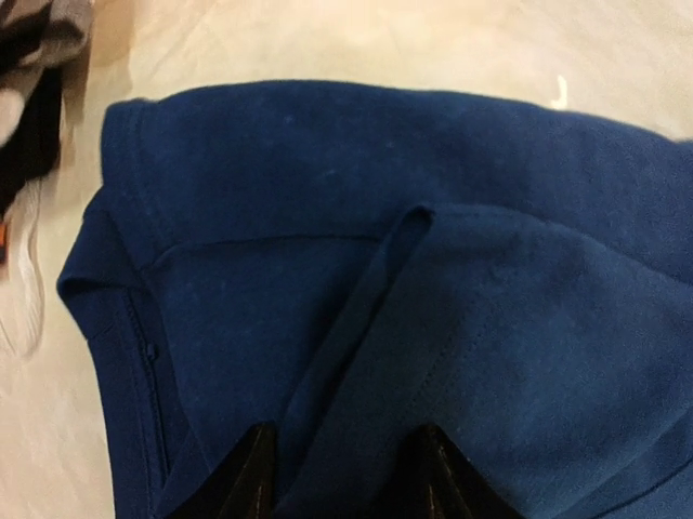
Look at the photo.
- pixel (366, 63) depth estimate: 12 centimeters
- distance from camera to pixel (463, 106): 11 centimeters
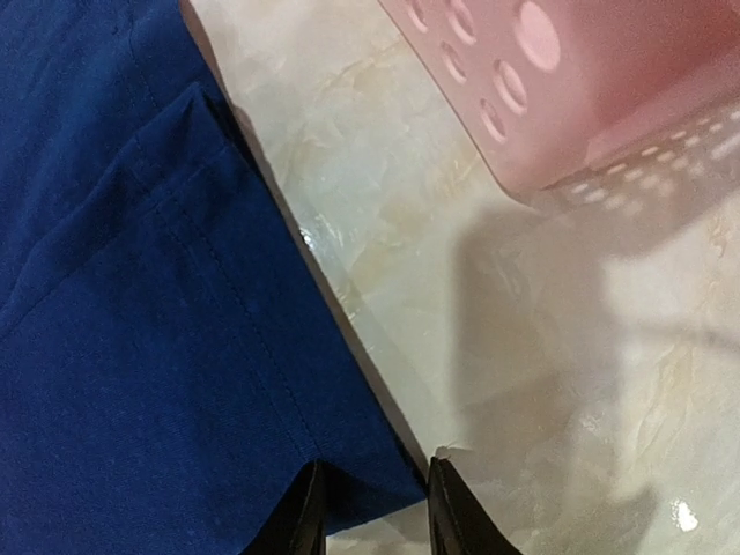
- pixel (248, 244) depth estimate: 10 centimeters
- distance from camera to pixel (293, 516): 7 centimeters
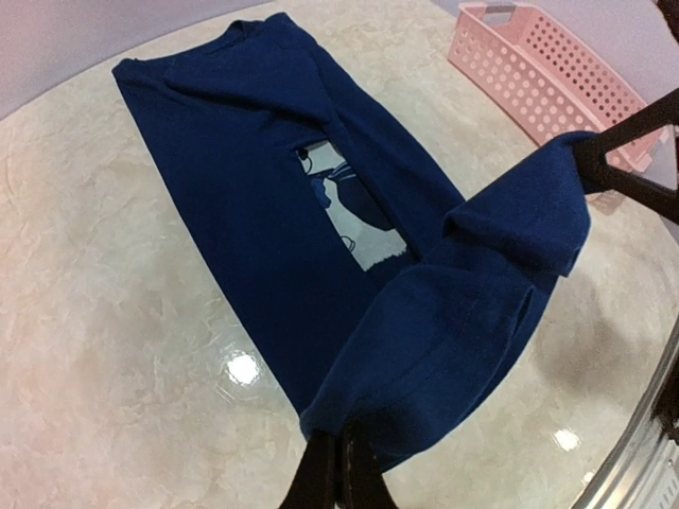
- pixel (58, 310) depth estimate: 23 centimeters
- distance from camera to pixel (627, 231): 35 centimeters
